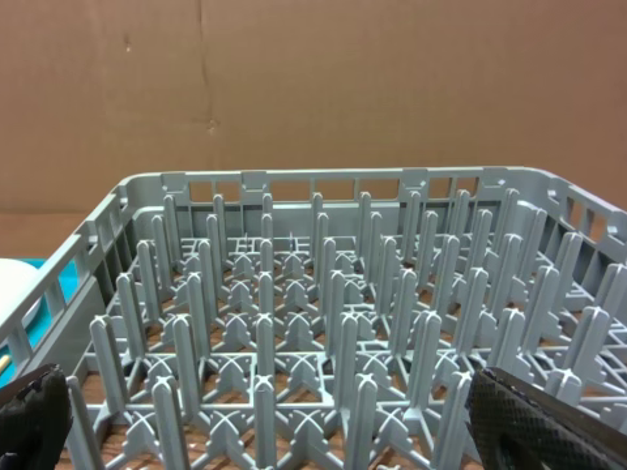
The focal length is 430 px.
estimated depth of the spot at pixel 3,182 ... 60 cm
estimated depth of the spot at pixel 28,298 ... 26 cm
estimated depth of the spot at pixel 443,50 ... 54 cm
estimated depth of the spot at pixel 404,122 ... 57 cm
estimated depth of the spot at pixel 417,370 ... 29 cm
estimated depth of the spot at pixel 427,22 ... 52 cm
